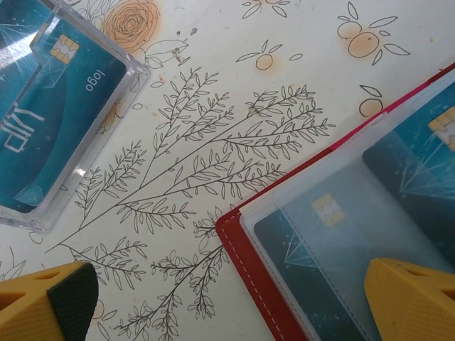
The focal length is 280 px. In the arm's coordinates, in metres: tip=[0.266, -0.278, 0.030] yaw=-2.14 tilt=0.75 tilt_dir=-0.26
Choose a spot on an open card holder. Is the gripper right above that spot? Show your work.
Open card holder: at (250, 273)
Where the gripper would land: (245, 269)
Gap right in the picture ~ 0.002 m
Gap up in the picture ~ -0.002 m
Picture right, in the arm's axes = (cos(yaw), sin(yaw)) = (cos(-2.14), sin(-2.14)) = (-0.539, -0.842)
Picture up, in the arm's axes = (-sin(yaw), cos(yaw)) = (0.842, -0.539)
Move = gap right * picture right + gap up * picture up = 0.002 * (-0.539, -0.842) + (-0.002) * (0.842, -0.539) = (-0.003, -0.001) m
New position = tip + move = (0.266, -0.278) + (-0.003, -0.001) = (0.263, -0.279) m
Length of the move = sqrt((-0.003)**2 + (-0.001)**2) = 0.003 m
Lined up (within 0.02 m)? 0.003 < 0.02, so yes
